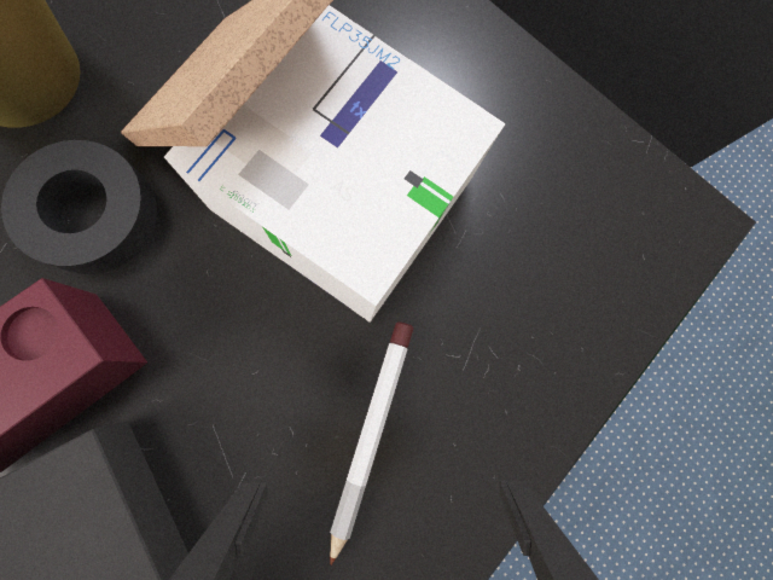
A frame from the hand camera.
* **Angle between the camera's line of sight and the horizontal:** 79 degrees
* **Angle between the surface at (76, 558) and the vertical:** 90 degrees
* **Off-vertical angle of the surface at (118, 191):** 90 degrees
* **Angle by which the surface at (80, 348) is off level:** 0 degrees
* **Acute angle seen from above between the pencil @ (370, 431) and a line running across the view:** 72 degrees
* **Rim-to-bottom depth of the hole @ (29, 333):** 4 millimeters
